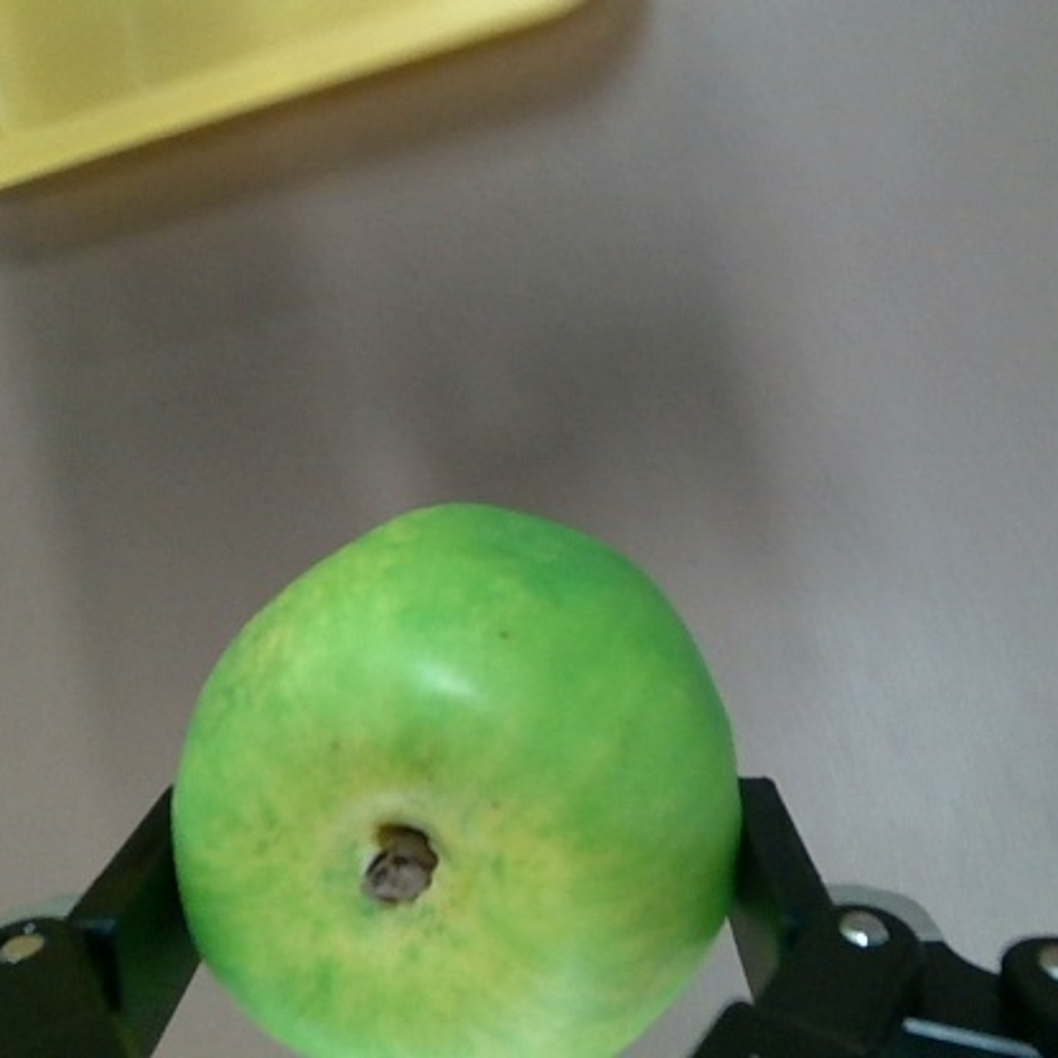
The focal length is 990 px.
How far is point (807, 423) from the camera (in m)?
0.29
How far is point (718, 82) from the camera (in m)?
0.30
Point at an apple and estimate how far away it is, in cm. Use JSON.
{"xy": [456, 827], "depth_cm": 11.6}
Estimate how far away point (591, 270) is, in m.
0.30
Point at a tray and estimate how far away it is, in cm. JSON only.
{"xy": [69, 1], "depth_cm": 34.9}
